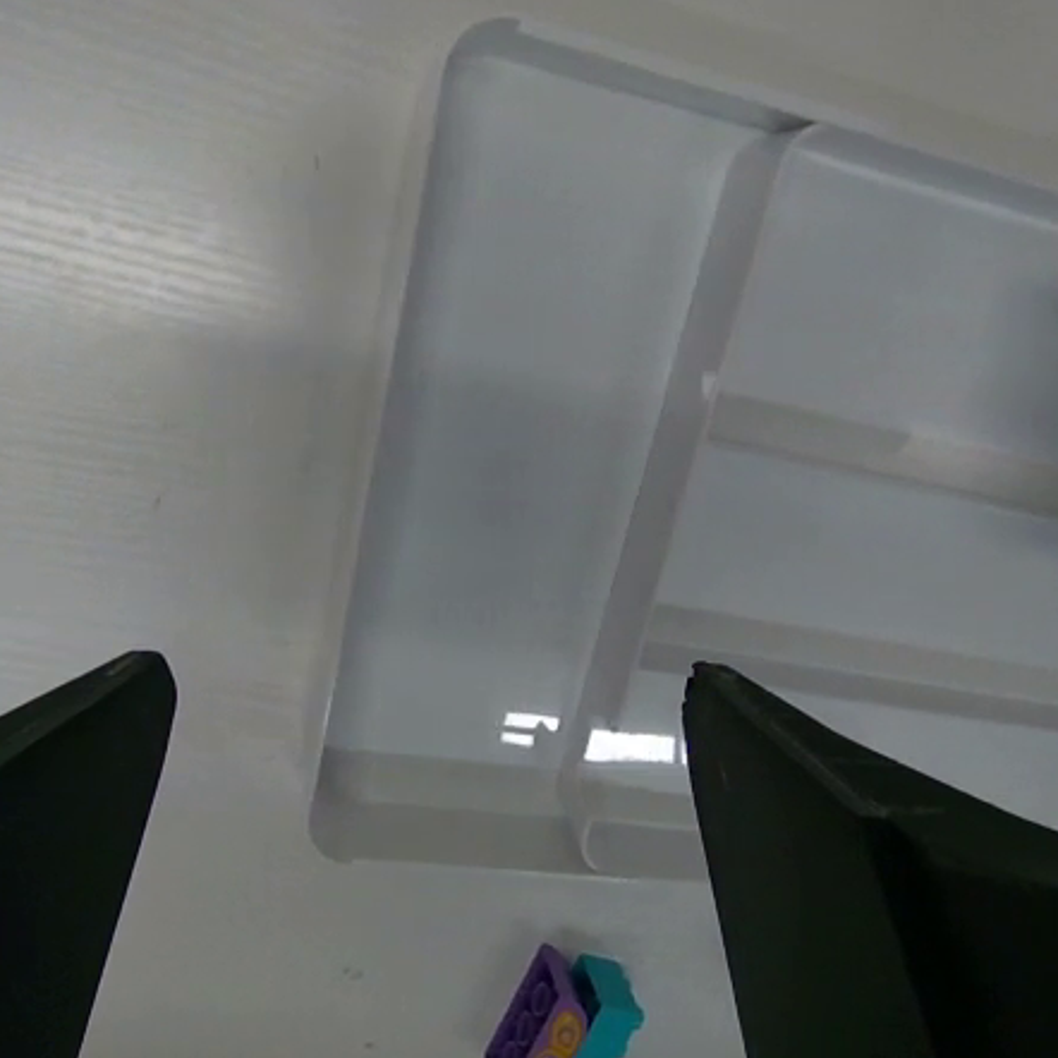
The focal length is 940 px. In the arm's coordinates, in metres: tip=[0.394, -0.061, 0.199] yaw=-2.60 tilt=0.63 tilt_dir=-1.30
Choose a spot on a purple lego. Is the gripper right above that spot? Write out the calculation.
Purple lego: pixel (539, 1035)
Spot straight below the gripper: (343, 474)
Error right in the picture ~ 0.070 m
Error up in the picture ~ -0.229 m
Picture right, in the arm's axes = (cos(yaw), sin(yaw)) = (cos(-2.60), sin(-2.60)) = (-0.857, -0.516)
Picture up, in the arm's axes = (-sin(yaw), cos(yaw)) = (0.516, -0.857)
Move = error right * picture right + error up * picture up = 0.070 * (-0.857, -0.516) + (-0.229) * (0.516, -0.857) = (-0.178, 0.160) m
Target = tip + move = (0.394, -0.061) + (-0.178, 0.160) = (0.216, 0.099) m
Length of the move = sqrt((-0.178)**2 + 0.160**2) = 0.239 m
Lined up (within 0.02 m)? 0.239 >= 0.02, so no
